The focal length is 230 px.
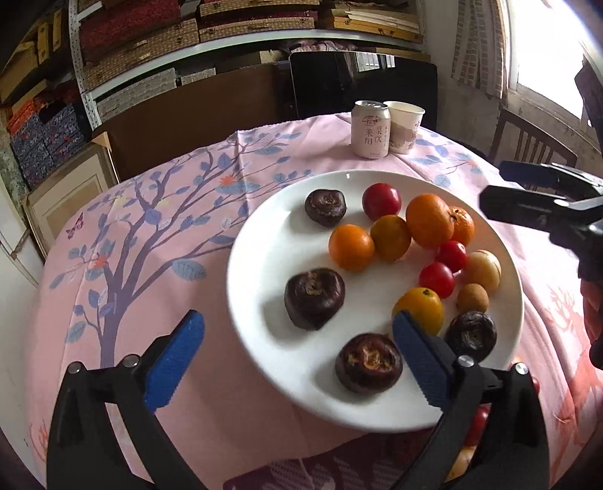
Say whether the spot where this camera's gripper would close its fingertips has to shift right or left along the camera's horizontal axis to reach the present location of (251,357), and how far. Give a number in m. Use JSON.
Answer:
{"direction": "left", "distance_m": 0.027}

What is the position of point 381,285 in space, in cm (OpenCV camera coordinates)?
(6.9, 3.1, 18.3)

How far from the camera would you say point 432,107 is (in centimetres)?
108.4

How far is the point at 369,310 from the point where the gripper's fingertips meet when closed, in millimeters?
69

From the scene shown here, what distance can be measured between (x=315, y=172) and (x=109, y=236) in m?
0.331

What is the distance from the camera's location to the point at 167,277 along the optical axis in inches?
8.22

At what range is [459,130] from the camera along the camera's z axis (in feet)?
3.558

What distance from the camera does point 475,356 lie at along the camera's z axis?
10.9 centimetres

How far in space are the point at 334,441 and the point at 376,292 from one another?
11.9cm

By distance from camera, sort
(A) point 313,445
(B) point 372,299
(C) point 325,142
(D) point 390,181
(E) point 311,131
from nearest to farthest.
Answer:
(A) point 313,445 < (B) point 372,299 < (D) point 390,181 < (C) point 325,142 < (E) point 311,131

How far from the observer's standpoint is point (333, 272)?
17.0cm

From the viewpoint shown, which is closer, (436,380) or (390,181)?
(436,380)

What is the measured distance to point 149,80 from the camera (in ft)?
2.133

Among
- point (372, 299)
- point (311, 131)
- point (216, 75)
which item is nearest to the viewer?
point (372, 299)

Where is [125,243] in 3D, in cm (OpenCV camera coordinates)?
(-23.7, -0.7, 25.3)

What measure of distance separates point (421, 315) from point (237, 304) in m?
0.118

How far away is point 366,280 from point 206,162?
0.342m

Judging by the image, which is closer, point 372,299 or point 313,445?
point 313,445

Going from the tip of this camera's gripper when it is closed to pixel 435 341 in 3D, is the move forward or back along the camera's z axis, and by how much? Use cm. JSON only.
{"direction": "back", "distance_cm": 5.5}

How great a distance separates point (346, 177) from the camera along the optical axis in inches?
10.03

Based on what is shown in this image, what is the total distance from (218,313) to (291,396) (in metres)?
0.102

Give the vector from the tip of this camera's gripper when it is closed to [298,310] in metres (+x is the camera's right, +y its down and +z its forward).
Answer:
(0.000, 0.007, 0.022)

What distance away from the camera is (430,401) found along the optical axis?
0.204 ft

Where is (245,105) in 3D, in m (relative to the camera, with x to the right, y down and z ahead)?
(-0.236, -0.633, 0.869)

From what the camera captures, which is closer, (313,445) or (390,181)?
(313,445)

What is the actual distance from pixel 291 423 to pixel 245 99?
1089mm

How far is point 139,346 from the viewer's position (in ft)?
0.521
